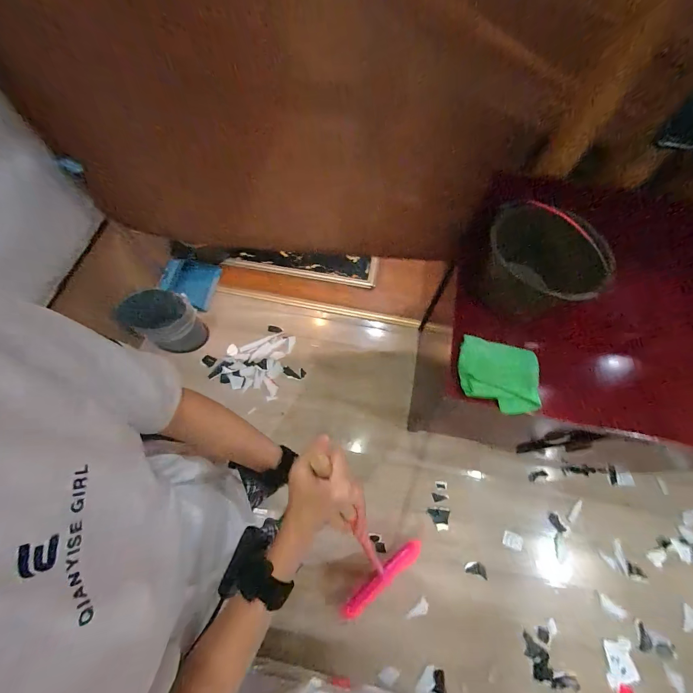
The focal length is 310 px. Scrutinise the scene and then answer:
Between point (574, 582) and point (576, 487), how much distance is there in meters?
0.333

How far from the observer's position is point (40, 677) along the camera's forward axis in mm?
156

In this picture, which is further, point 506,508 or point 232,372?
point 232,372

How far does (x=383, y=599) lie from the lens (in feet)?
3.594

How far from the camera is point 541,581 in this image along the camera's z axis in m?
1.083

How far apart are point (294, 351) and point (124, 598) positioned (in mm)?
1225

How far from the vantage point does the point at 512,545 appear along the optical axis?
3.659 ft

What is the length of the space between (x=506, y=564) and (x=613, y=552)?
1.352 feet

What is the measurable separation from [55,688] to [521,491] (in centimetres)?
136.2

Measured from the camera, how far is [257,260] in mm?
1560

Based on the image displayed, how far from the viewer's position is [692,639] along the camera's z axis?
3.412 ft

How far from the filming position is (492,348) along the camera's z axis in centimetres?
79.0

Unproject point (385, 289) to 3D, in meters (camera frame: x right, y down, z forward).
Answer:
(0.185, -0.269, 1.465)

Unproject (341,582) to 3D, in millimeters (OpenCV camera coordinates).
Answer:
(-18, 775, 1019)

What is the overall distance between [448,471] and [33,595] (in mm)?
1239

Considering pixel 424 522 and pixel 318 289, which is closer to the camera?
pixel 424 522

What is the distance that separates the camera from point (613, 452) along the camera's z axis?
111.2cm

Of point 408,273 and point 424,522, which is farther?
point 408,273

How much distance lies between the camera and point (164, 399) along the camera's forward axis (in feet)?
1.141

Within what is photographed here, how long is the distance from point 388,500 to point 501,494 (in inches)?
17.58

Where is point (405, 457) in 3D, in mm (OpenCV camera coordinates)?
(224, 419, 1178)
